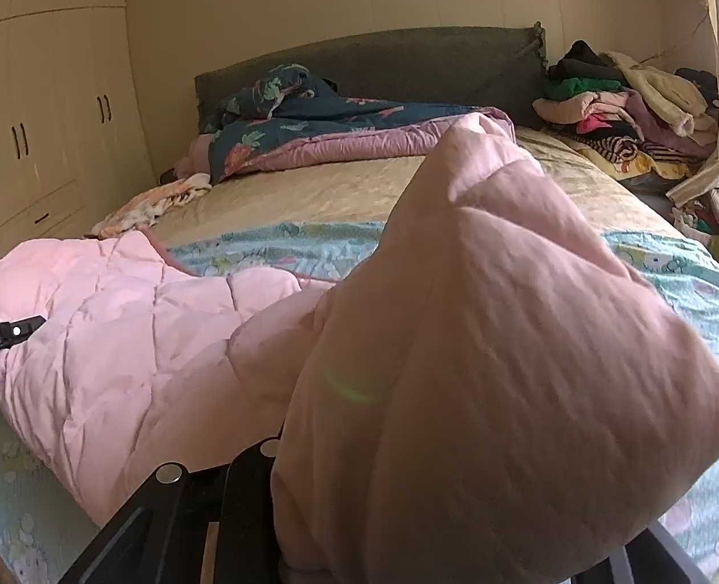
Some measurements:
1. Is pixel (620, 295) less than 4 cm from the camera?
no
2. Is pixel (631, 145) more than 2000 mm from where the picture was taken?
no
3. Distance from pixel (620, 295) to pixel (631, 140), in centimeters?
About 163.5 cm.
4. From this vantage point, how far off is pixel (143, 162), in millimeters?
Somewhere near 2391 mm.
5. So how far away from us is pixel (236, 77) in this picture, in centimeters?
I'd estimate 182.0 cm.
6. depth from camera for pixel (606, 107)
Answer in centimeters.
It's roughly 107.2 cm from the lens.
